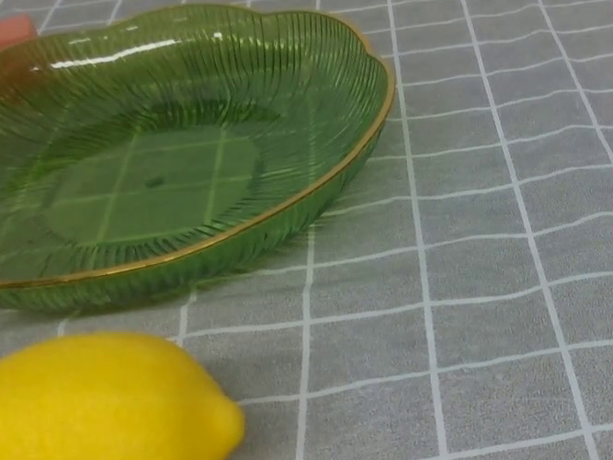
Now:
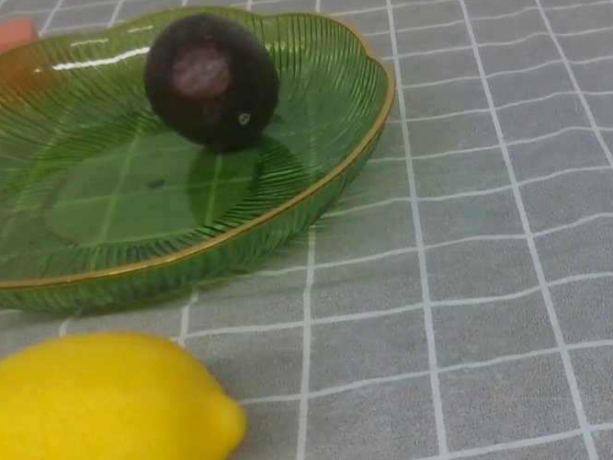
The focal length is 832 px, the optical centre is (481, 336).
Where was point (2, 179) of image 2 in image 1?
[0, 178]
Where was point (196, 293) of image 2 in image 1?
[194, 293]
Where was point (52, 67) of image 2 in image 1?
[51, 65]
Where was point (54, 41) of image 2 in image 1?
[53, 39]
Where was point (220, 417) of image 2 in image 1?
[218, 417]
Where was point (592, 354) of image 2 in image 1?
[593, 354]
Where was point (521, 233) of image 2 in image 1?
[522, 232]
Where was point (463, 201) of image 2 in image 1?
[464, 200]
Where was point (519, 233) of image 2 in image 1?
[520, 232]
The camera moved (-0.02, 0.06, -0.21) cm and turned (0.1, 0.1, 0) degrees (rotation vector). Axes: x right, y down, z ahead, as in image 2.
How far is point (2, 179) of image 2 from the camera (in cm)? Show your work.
Same point in image 1: (0, 178)
Lens distortion: small
With the camera's turn undone = (0, 178) rotated by (-0.1, -0.1, 0) degrees = (-2, 179)
Shift in x = -2 - 2 = -4 px, too small to triangulate
Depth by eye ≈ 41.3 cm
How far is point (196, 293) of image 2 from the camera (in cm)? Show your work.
Same point in image 1: (194, 293)
Lens distortion: small
With the camera's turn undone = (194, 293) rotated by (-0.1, -0.1, 0) degrees = (192, 294)
Shift in x = 192 - 196 = -4 px, too small to triangulate
Depth by eye ≈ 35.1 cm
